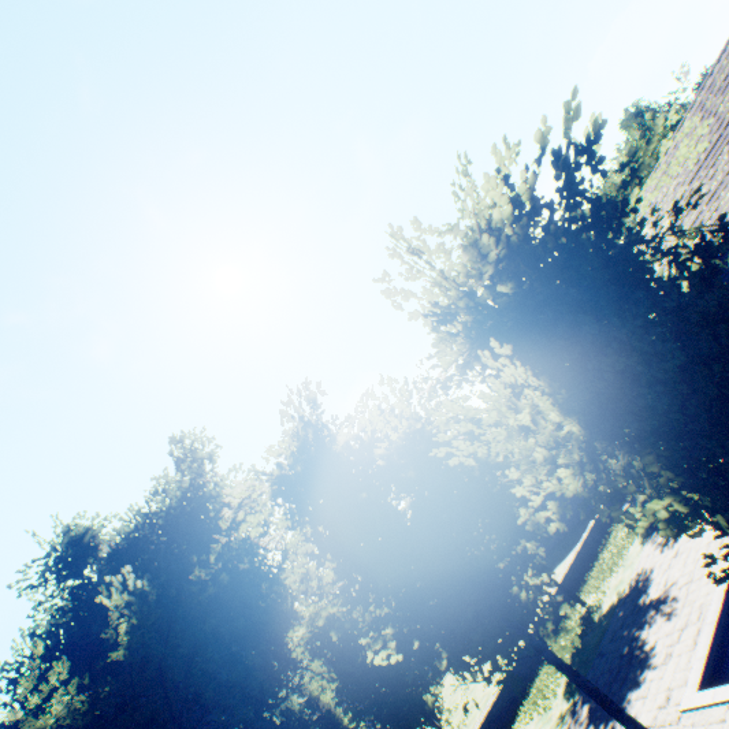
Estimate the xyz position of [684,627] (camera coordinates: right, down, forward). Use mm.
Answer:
(6814, 5662, 9477)

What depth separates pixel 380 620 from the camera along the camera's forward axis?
7821mm

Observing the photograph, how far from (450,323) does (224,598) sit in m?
33.0

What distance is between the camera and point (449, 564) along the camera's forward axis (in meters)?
7.38

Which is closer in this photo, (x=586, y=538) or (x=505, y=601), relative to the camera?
(x=505, y=601)

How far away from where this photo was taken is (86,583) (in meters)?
37.7

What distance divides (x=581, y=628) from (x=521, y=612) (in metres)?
10.1

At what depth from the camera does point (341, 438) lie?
8.77 meters

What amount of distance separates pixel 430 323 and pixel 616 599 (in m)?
14.5

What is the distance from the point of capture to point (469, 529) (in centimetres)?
736

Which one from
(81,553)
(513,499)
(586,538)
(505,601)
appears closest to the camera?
(513,499)

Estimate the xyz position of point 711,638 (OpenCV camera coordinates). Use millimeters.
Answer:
(6492, 5174, 8335)

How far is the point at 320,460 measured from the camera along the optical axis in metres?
9.20

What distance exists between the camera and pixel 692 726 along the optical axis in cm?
715

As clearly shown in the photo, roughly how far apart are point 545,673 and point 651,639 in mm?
6415

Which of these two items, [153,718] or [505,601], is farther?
[153,718]

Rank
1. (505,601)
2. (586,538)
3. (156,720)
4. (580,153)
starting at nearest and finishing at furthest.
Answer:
(580,153), (505,601), (586,538), (156,720)

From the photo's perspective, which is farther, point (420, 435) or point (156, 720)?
point (156, 720)

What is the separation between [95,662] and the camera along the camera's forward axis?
3312 centimetres

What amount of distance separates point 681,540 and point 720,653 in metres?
5.20

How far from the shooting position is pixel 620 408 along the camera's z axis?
309 centimetres

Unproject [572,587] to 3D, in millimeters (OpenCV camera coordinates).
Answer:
(8937, 9731, 18975)

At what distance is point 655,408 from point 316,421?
6.66 meters
